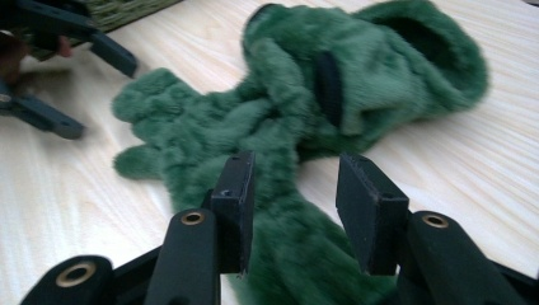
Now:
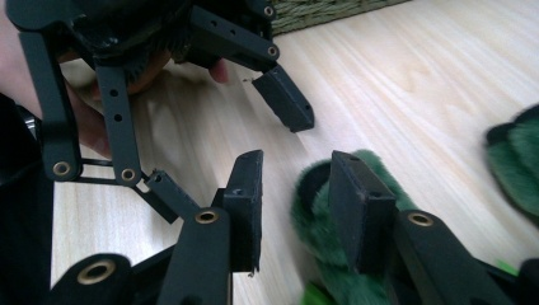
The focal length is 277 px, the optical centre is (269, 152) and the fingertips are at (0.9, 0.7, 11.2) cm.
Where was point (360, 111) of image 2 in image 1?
[175, 57]
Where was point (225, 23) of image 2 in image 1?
[50, 8]
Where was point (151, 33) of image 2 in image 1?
out of view
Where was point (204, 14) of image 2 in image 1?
[31, 2]
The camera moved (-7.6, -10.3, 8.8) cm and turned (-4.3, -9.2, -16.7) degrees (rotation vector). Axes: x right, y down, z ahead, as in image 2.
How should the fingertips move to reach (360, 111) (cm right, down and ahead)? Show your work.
In image 1: (175, 57)
Lens distortion: small
Without the rotation = (175, 57) rotated by (4.3, 9.2, 16.7) degrees = (253, 20)
Disparity in x = 253 − 360 = -107 px
Pixels from centre = 253 − 269 = -16 px
Depth = (focal length × move right − pixels from centre × move ahead) / disparity = (277 × (-7.6) − (-16) × 8.8) / (-107) = (-2105.2 − (-140.8)) / (-107) = -1964.4 / (-107) = 18.4 cm
Right of the camera = (x − centre x) × depth / focal length = (360 − 269) × 18.4 / 277 = 6.0 cm
Down from the camera = (y − centre y) × depth / focal length = (111 − 152) × 18.4 / 277 = -2.7 cm
From the fingertips = (right, down, depth) − fingertips = (6.0, -2.7, 18.4) − (0.9, 0.7, 11.2) = (5.1, -3.4, 7.2) cm
Between the fingers? no
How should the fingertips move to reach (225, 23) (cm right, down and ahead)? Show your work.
In image 1: (50, 8)
Lens distortion: small
Without the rotation = (50, 8) rotated by (4.3, 9.2, 16.7) degrees = (155, -53)
Disparity in y = -53 − 23 = -76 px
Pixels from centre = -53 − 152 = -205 px
Depth = (focal length × move down − pixels from centre × move ahead) / disparity = (277 × (-10.3) − (-205) × 8.8) / (-76) = (-2853.1 − (-1804)) / (-76) = -1049.1 / (-76) = 13.8 cm
Right of the camera = (x − centre x) × depth / focal length = (225 − 269) × 13.8 / 277 = -2.2 cm
Down from the camera = (y − centre y) × depth / focal length = (23 − 152) × 13.8 / 277 = -6.4 cm
From the fingertips = (right, down, depth) − fingertips = (-2.2, -6.4, 13.8) − (0.9, 0.7, 11.2) = (-3.1, -7.1, 2.6) cm
Between the fingers? no
